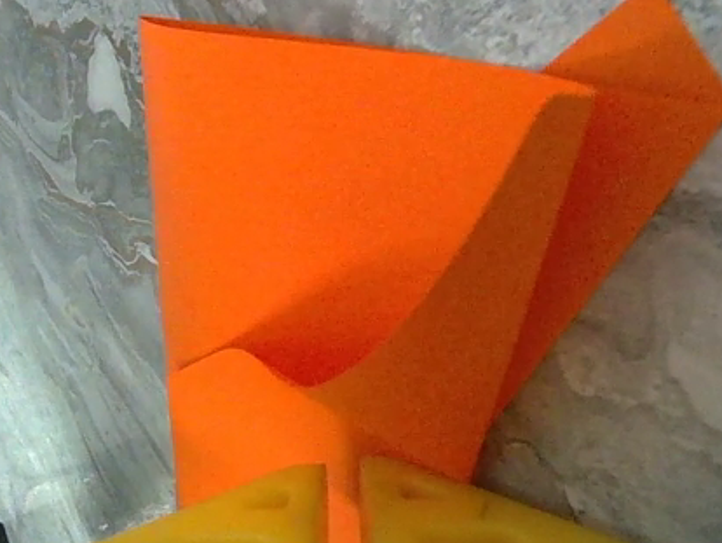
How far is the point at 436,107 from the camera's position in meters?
0.073

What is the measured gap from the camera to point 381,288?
0.085m

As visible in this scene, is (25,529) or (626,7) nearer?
(626,7)

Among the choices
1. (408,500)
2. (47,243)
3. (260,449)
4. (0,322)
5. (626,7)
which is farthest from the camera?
(0,322)

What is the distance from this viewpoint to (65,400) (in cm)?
20.9

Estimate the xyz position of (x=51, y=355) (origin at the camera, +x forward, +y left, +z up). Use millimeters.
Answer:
(209, 96, -26)

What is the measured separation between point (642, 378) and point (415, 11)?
46 millimetres

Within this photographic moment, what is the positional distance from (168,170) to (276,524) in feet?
0.209

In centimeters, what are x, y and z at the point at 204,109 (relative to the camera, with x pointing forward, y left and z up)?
(10.0, 2.3, 2.4)

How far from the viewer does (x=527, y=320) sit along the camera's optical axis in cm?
7.3

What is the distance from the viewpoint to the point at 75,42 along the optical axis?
0.148m

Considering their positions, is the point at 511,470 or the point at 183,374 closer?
the point at 511,470

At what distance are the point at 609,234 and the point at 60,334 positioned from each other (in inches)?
6.94

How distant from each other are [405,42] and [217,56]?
0.100ft

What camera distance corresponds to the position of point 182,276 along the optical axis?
0.116 m

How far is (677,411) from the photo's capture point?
0.212 feet

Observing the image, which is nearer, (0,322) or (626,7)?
(626,7)

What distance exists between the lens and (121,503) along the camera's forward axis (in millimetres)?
188

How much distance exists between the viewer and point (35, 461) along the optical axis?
252 mm

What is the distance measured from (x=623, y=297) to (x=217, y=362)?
6.8 centimetres

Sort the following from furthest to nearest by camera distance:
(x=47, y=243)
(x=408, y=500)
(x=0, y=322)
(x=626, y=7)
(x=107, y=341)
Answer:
(x=0, y=322)
(x=47, y=243)
(x=107, y=341)
(x=408, y=500)
(x=626, y=7)

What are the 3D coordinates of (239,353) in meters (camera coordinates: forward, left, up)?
(0.107, 0.019, -0.013)

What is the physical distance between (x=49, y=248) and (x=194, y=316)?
3.80 inches
